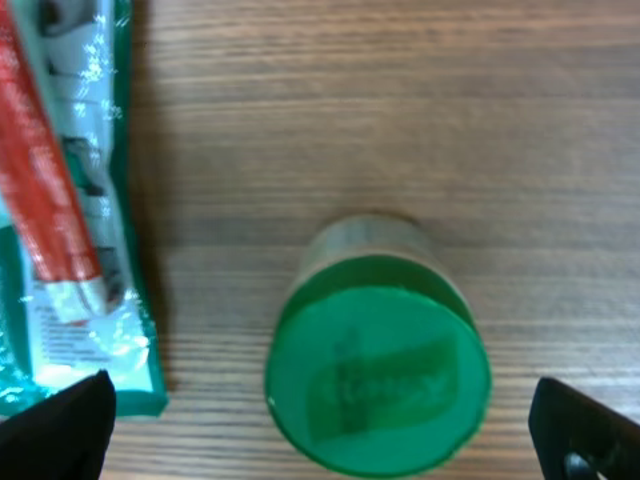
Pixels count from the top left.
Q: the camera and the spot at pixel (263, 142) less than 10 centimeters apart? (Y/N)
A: N
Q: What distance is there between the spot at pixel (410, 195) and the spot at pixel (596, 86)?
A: about 8.4 centimeters
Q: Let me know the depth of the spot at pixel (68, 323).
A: about 19.4 centimeters
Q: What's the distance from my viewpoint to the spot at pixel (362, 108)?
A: about 18.1 centimeters
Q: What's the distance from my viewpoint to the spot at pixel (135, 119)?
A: about 19.1 centimeters
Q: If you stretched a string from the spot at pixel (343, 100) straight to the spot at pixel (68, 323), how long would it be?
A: about 15.6 centimeters
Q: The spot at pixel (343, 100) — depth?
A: about 18.0 centimeters
